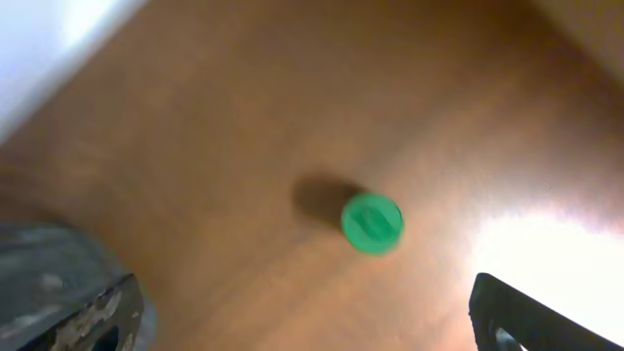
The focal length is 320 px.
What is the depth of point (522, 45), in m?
0.42
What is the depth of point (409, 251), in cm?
42.1
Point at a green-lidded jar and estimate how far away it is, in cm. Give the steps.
Position in the image: (371, 223)
Edge pixels: (340, 217), (403, 229)
Apparent size = sqrt((403 - 340)**2 + (229 - 217)**2) = 64 px
True size ~ 6.9 cm
Distance from the camera = focal length * true size / apparent size = 320 * 6.9 / 64 = 34.5 cm
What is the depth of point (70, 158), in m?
0.47
